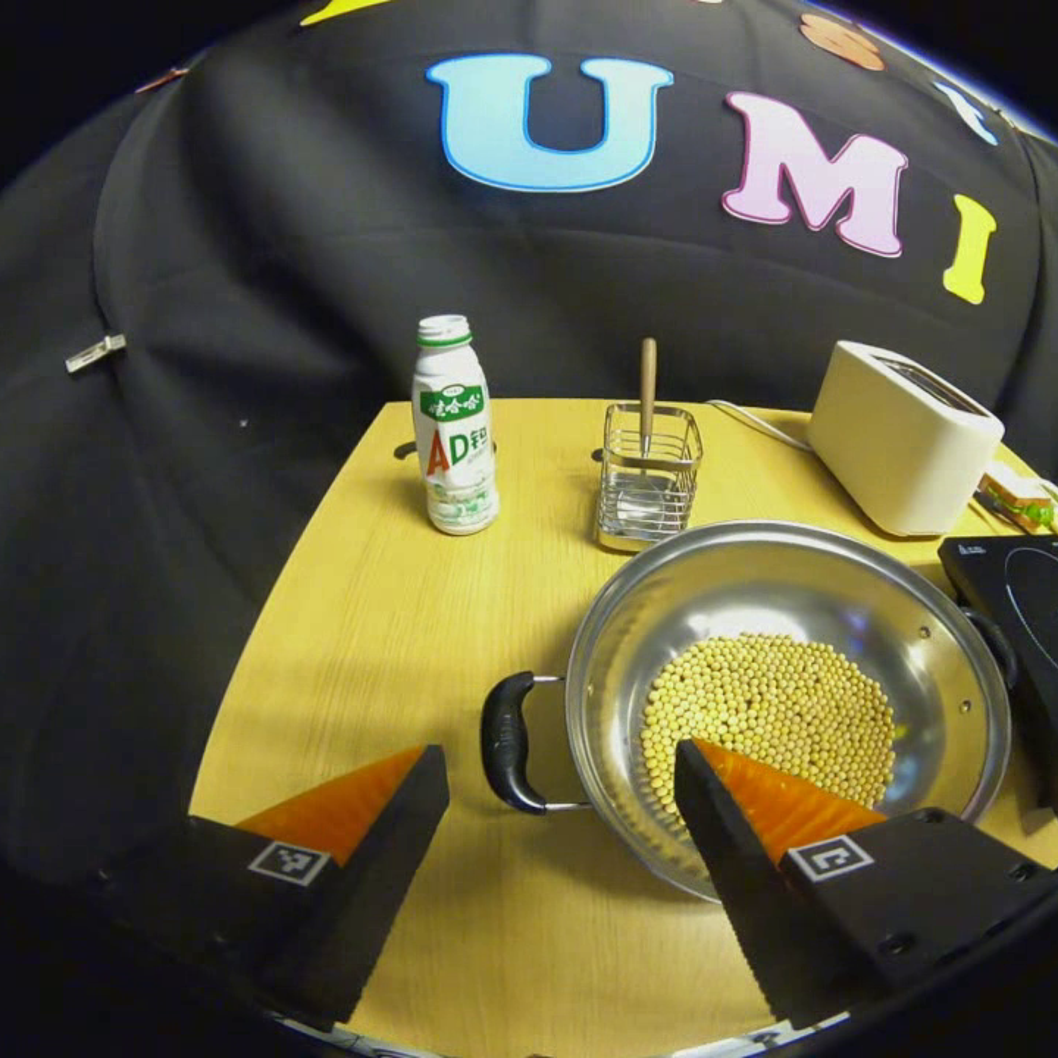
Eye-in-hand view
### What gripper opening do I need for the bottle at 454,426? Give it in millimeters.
58

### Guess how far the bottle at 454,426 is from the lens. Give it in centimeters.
32.9

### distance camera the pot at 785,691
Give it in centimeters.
26.8

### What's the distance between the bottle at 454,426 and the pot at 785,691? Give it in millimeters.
312

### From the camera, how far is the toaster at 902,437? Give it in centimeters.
35.5

